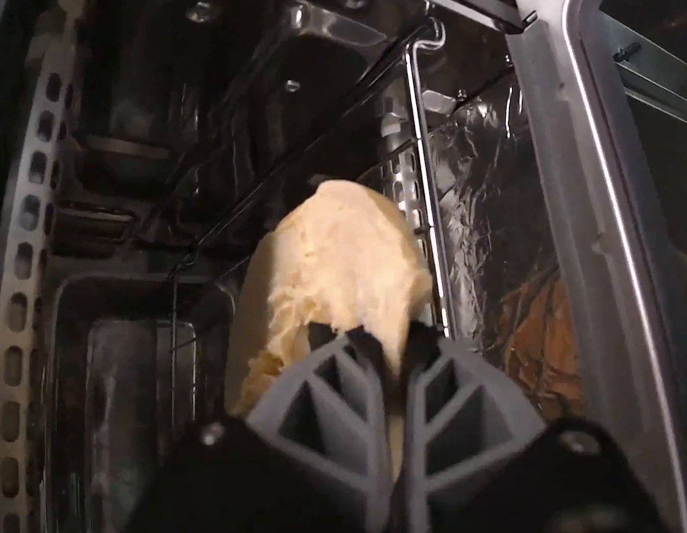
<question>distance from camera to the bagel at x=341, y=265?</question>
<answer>about 5.3 in</answer>
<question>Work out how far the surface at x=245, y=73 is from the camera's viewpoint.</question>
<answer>about 7.1 in</answer>
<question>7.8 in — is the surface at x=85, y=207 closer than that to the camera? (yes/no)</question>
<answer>no</answer>
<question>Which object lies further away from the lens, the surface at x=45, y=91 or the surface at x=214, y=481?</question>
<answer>the surface at x=45, y=91</answer>
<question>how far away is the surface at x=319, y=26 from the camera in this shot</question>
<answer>about 6.2 in</answer>
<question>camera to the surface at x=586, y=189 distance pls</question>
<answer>about 5.5 in</answer>
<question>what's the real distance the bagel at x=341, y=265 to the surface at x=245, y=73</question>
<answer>about 3.7 in</answer>
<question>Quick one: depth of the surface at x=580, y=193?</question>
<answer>about 5.6 in</answer>
